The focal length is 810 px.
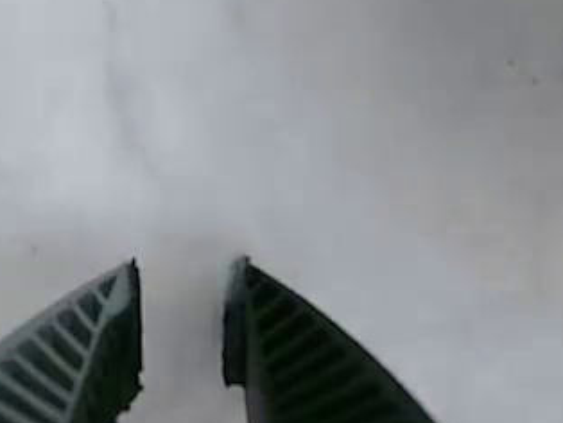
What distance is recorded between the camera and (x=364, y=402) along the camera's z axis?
0.102 meters

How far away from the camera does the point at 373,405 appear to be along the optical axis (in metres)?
0.102

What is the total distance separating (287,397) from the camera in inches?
4.11

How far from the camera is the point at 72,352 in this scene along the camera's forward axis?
11.3 centimetres

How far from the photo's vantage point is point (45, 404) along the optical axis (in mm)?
101

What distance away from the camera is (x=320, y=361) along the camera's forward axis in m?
0.111

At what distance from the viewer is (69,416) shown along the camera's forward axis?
10.0 cm

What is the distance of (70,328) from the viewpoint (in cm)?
11.9

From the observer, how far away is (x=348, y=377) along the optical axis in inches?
4.21
